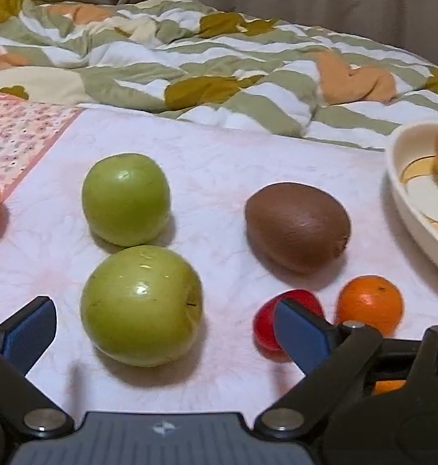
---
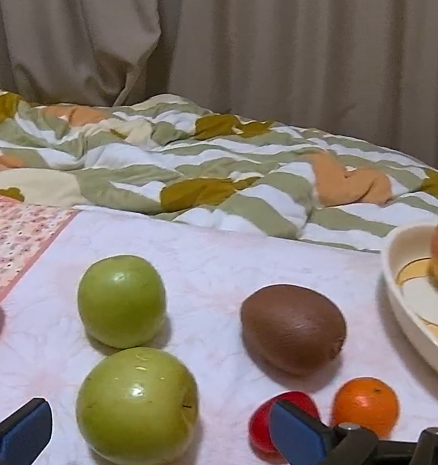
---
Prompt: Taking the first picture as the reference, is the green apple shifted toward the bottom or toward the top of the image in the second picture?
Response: toward the bottom

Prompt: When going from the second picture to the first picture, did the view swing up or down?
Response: down

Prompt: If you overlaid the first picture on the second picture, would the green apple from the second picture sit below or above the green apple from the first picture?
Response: below

